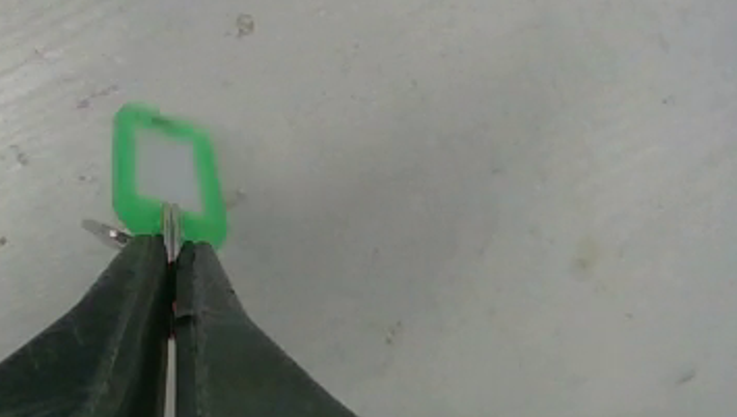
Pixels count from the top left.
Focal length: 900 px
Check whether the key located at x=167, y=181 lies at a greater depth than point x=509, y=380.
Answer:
No
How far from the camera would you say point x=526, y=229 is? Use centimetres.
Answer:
24.5 centimetres
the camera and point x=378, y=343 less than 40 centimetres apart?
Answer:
Yes
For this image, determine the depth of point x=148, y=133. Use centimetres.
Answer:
21.3 centimetres
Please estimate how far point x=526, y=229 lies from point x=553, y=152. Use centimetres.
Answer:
2.2 centimetres
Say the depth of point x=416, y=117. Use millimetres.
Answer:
236 millimetres
